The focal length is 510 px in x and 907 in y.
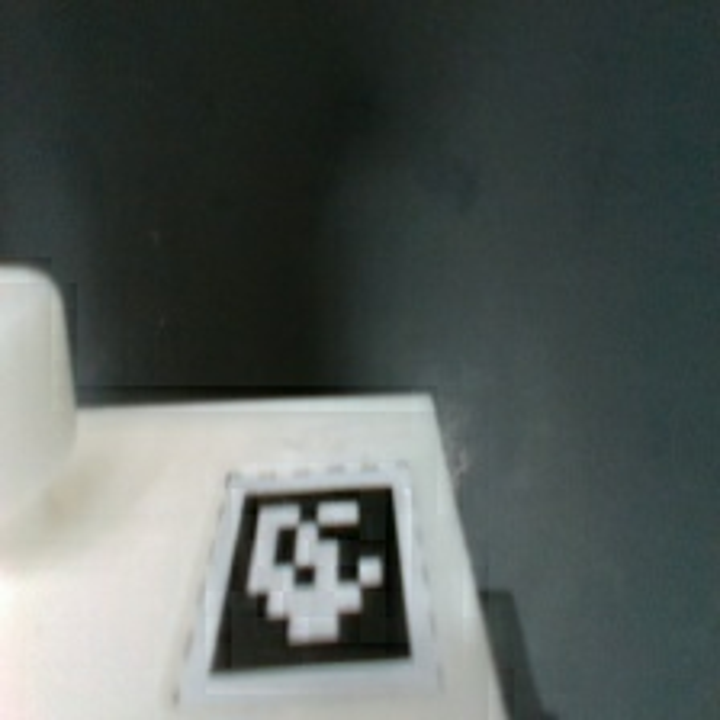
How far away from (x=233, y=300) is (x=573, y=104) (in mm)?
87

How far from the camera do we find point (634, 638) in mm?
157

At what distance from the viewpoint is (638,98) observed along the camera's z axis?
12.1cm

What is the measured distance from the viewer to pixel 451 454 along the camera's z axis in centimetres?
14.0

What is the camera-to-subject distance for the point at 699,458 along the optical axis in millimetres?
143

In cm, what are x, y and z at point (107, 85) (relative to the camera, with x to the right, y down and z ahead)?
(-5.8, -3.4, 11.6)

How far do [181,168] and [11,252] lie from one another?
0.04m

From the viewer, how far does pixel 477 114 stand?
12.0cm

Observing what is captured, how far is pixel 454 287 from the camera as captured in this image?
0.13 m

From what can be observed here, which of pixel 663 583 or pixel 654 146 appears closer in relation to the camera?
pixel 654 146

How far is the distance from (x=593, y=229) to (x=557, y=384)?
0.02 metres

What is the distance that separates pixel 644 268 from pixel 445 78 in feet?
0.19

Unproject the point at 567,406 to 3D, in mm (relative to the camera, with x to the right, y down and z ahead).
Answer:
(55, 8, 138)

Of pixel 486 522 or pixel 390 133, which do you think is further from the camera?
pixel 486 522

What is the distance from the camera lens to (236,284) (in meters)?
0.13

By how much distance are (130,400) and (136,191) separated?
0.104 feet

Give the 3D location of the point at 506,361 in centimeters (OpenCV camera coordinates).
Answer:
(3.7, 0.1, 13.5)

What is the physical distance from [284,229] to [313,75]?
2.2cm

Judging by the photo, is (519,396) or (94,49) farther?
(519,396)

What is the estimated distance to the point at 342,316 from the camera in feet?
0.43

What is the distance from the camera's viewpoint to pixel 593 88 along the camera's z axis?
0.12m
